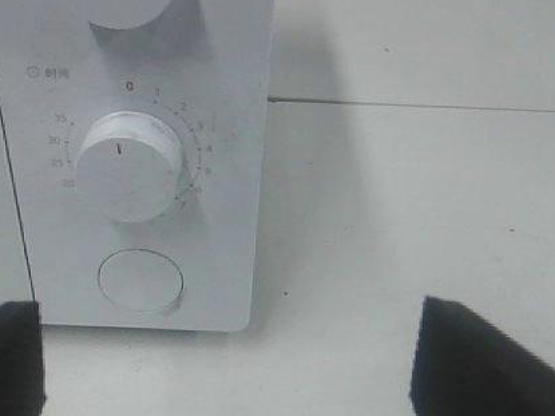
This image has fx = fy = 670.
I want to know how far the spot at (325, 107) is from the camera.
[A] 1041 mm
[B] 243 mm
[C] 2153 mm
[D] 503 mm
[D] 503 mm
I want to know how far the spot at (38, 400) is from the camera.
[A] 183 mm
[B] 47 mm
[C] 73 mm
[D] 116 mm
[D] 116 mm
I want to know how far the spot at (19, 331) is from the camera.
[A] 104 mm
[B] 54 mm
[A] 104 mm
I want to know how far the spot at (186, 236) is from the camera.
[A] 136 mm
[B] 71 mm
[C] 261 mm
[C] 261 mm
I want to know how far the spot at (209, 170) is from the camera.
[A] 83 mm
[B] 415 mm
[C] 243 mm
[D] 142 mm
[C] 243 mm
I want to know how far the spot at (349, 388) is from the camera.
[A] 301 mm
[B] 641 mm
[A] 301 mm
